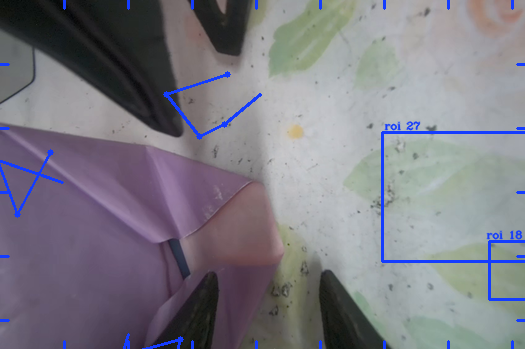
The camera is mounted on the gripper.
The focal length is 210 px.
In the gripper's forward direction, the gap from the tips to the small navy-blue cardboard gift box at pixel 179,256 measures 3 centimeters.
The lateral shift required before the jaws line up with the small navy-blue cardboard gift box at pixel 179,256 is 5 centimeters left.
